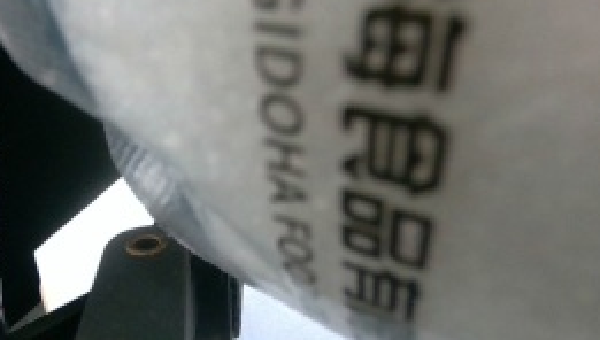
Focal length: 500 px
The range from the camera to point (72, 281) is 37.4 cm.
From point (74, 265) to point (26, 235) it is 6.8 cm.
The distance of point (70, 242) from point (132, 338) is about 37.4 cm.
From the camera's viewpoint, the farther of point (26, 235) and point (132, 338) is point (26, 235).
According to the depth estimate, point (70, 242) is 40.4 cm from the camera.
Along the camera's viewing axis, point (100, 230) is 39.6 cm out.
